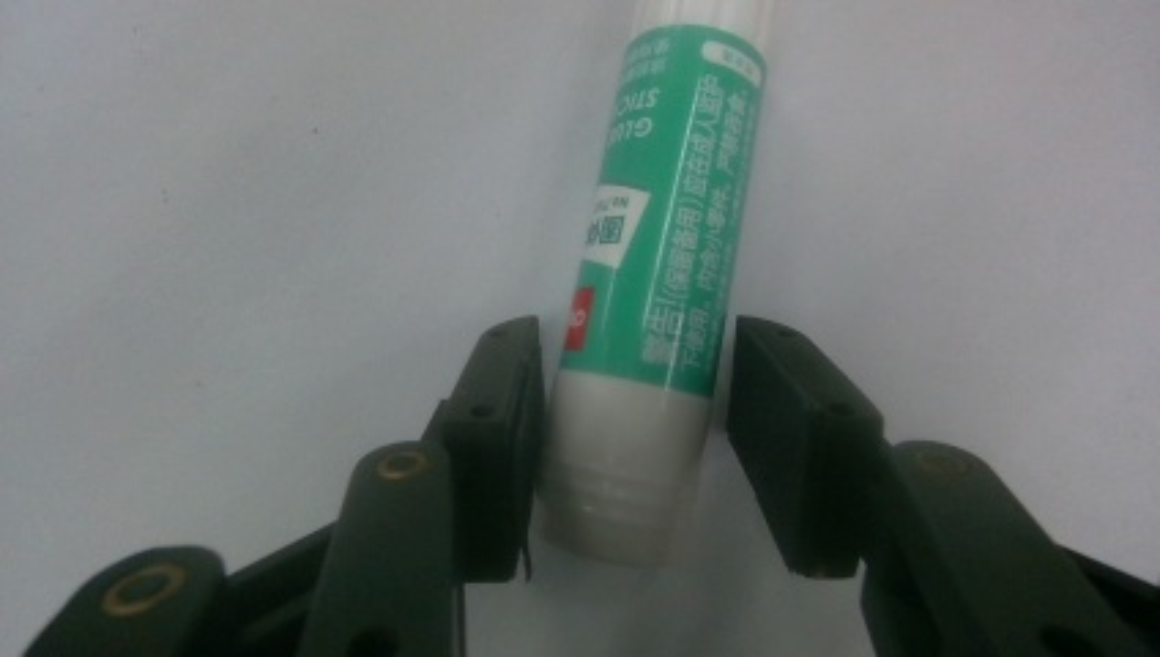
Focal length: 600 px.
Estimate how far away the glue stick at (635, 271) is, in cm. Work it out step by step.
Physical span ~ 2.0 cm
Edges: (582, 263), (728, 287)
Span in the image = sqrt((728 - 582)**2 + (287 - 263)**2) = 148 px
Distance = focal length * physical span / span in the image = 600 * 2.0 / 148 = 8.1 cm
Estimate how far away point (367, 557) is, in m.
0.054
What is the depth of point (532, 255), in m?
0.114
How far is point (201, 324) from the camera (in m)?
0.113
